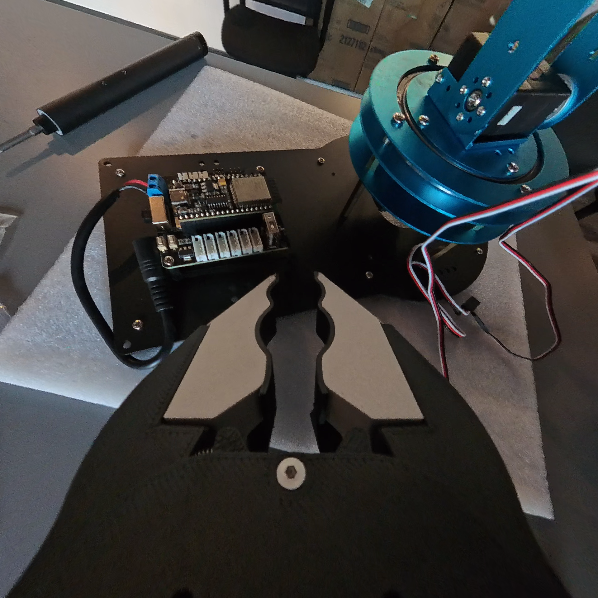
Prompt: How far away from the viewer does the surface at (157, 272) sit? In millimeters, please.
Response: 127 millimeters

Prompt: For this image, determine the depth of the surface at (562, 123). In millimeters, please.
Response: 1043 millimeters

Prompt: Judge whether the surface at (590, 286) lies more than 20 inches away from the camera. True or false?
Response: false

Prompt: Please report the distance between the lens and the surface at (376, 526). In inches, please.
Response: 1.7 inches

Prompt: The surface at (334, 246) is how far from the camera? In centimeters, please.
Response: 17.6 centimeters

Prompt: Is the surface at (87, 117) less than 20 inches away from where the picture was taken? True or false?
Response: true

